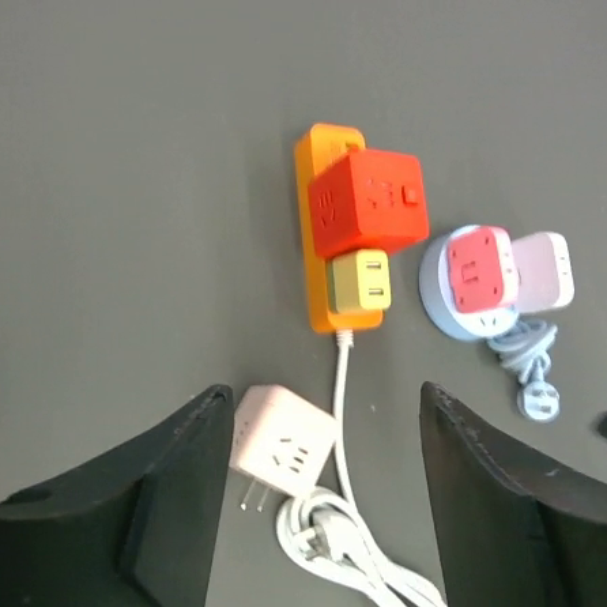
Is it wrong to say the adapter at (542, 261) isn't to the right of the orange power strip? yes
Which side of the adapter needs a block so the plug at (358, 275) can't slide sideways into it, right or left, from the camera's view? left
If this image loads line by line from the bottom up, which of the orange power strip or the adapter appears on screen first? the adapter
